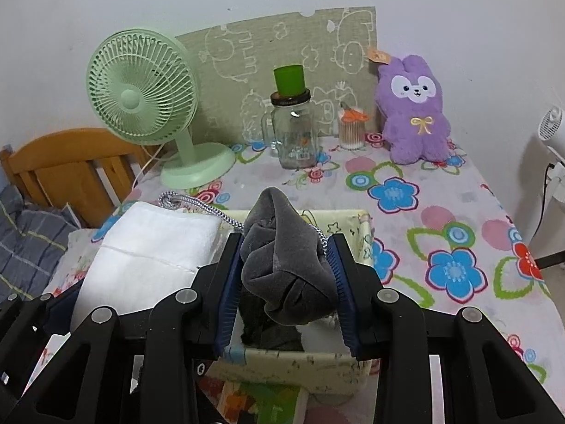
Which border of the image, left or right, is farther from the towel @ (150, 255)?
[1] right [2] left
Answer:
1
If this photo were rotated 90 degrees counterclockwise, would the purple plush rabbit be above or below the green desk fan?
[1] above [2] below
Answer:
1
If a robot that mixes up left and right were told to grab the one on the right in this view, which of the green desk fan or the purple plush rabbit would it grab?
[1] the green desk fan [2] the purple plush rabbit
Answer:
1
